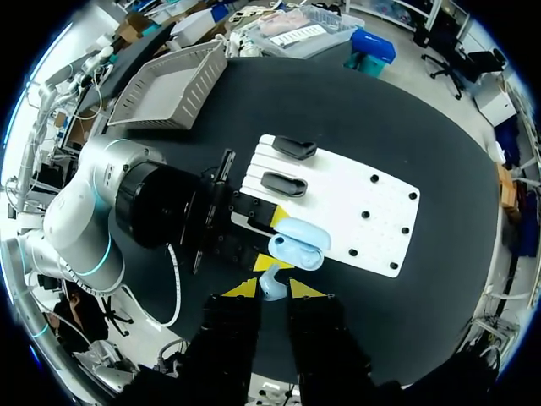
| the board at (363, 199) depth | 25.3 cm |
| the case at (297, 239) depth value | 14.8 cm |
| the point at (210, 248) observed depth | 16.5 cm |
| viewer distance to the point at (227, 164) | 16.8 cm |
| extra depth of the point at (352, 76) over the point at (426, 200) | 3.9 cm |
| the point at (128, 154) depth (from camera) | 14.6 cm |
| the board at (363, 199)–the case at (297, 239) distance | 16.5 cm |
